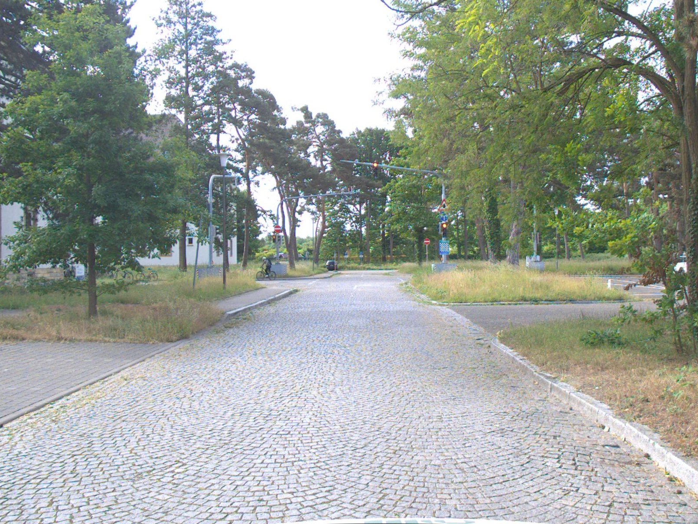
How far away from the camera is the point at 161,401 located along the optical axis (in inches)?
316

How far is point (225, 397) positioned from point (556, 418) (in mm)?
3626

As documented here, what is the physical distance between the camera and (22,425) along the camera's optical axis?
752cm

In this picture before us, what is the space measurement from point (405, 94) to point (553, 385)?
20.9 ft

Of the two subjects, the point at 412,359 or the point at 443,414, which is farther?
the point at 412,359

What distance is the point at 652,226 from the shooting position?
825 cm

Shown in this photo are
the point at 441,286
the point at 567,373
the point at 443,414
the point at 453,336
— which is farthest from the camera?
the point at 441,286

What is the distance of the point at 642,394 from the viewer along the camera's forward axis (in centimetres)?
679

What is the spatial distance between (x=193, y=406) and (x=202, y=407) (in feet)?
0.76

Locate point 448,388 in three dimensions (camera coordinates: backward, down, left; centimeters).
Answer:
(-832, 143, -118)

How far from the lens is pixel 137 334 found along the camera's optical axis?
14873 millimetres

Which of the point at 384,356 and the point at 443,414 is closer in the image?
the point at 443,414

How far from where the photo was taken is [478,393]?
811 cm

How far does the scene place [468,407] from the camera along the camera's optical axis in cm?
721

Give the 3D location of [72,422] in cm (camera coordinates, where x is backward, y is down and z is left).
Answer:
(-719, 152, 276)

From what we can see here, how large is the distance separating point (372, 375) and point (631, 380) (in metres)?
3.21

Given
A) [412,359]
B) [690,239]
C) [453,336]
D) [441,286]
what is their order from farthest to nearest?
[441,286], [453,336], [412,359], [690,239]

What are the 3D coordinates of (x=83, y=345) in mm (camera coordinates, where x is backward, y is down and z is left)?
(-13889, 1533, 5132)

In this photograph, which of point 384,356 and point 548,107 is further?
point 548,107

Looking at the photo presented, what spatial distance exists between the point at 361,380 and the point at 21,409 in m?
3.94

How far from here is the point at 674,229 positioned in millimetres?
9396

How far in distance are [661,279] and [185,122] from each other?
55273mm

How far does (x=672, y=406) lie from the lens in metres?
6.17
